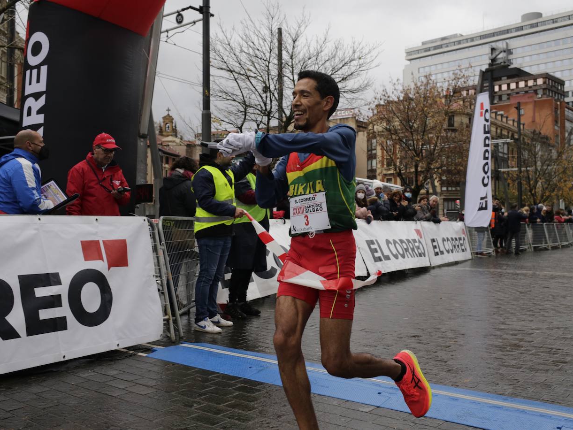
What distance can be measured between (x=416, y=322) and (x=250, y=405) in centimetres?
379

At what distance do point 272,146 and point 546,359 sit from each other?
3.86m

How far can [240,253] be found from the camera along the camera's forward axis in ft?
23.5

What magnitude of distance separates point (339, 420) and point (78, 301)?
8.79 feet

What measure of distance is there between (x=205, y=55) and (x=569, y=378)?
14.0 m

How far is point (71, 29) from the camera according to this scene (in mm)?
6395

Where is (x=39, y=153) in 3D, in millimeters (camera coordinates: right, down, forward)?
(-2397, -595, 5466)

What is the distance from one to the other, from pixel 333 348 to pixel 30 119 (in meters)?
5.01

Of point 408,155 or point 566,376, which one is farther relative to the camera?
point 408,155

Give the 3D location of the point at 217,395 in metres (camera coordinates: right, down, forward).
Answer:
(-0.51, 1.33, 4.18)

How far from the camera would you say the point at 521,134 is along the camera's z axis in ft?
177

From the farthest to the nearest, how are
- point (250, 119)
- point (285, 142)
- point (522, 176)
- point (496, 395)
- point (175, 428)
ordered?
point (522, 176) > point (250, 119) > point (496, 395) > point (175, 428) > point (285, 142)

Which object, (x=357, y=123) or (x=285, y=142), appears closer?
(x=285, y=142)

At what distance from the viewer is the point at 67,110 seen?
639 cm

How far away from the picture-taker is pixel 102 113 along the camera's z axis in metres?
6.60

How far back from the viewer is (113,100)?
6.70 m

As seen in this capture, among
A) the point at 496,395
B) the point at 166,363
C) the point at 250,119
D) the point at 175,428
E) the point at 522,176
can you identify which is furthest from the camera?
the point at 522,176

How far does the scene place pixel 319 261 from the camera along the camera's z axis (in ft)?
10.2

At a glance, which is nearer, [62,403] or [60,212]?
[62,403]

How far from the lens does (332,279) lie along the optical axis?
3.05m

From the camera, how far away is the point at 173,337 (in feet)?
19.6

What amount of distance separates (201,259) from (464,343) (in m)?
3.02

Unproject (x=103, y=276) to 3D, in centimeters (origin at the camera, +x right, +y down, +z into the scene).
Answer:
(-173, 59, 536)
